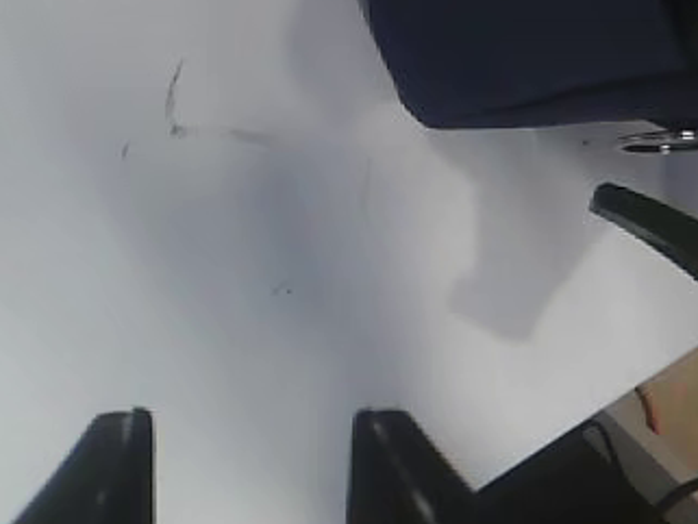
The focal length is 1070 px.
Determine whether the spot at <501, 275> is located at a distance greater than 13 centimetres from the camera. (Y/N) Y.
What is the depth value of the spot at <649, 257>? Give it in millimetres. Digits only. 354
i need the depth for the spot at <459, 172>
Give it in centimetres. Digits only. 32.4
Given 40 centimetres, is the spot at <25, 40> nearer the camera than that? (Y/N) Y.
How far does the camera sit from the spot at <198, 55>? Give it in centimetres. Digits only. 28.8
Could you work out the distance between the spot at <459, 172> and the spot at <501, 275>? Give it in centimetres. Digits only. 3.5
